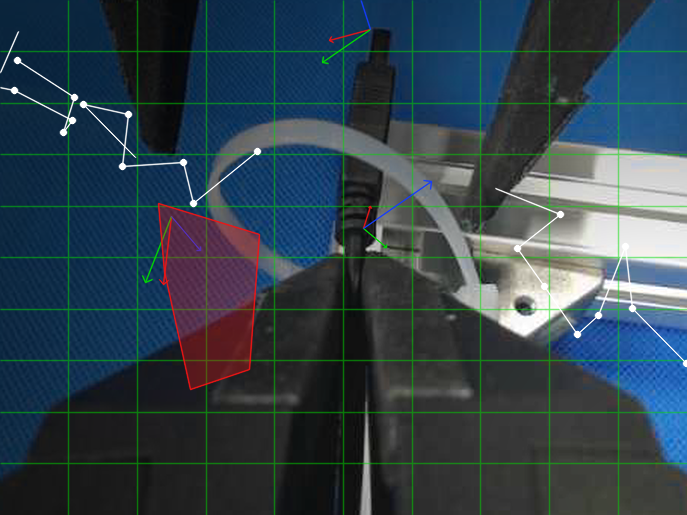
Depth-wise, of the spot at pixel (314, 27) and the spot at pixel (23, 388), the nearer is the spot at pixel (23, 388).
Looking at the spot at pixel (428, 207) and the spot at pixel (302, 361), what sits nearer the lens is the spot at pixel (302, 361).
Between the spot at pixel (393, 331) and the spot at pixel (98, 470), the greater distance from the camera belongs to the spot at pixel (393, 331).
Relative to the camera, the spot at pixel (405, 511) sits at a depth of 7.8 cm.
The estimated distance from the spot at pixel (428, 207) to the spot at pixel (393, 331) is 3.9 cm.
